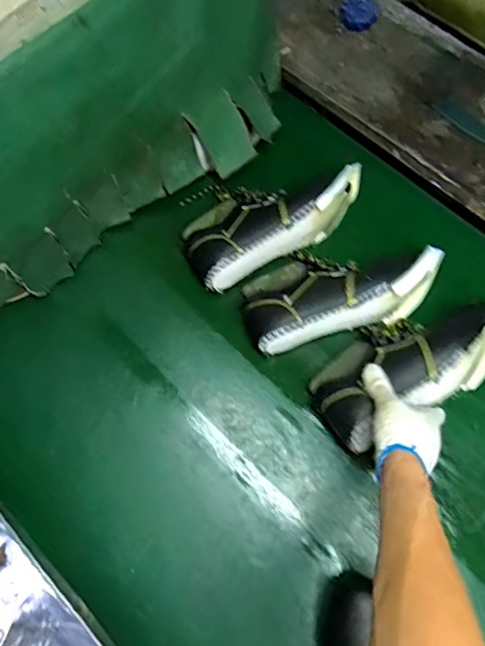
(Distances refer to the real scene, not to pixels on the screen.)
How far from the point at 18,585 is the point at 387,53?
96.0cm

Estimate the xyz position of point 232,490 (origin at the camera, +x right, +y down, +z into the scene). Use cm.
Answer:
(-1.5, 22.8, 67.2)

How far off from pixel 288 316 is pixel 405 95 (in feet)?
1.430

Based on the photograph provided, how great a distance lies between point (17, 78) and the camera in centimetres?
51.7

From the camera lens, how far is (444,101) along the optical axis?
31.45 inches

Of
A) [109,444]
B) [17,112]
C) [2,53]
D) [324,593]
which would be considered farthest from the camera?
[109,444]

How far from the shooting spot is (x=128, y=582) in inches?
24.86

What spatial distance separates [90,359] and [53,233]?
0.202m

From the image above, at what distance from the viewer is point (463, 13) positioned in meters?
1.373

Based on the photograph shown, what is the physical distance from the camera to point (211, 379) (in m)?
0.724

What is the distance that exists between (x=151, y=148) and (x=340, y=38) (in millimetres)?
400

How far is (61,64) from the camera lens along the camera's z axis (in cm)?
54.2

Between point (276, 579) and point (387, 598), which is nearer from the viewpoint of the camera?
point (387, 598)

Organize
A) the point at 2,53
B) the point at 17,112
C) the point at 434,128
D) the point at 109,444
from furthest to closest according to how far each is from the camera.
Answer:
1. the point at 434,128
2. the point at 109,444
3. the point at 17,112
4. the point at 2,53

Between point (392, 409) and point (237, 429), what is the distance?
0.225 metres

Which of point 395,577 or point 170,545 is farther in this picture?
point 170,545

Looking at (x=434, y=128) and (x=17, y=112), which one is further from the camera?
(x=434, y=128)

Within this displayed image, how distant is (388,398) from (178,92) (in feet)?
1.635

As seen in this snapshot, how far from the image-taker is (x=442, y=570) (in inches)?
15.67

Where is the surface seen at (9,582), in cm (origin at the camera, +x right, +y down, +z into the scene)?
(-28.5, 31.7, 59.2)

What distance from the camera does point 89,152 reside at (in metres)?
0.641

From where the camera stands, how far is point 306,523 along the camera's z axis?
663mm

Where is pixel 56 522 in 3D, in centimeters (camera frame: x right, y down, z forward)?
(-25.4, 27.1, 66.0)
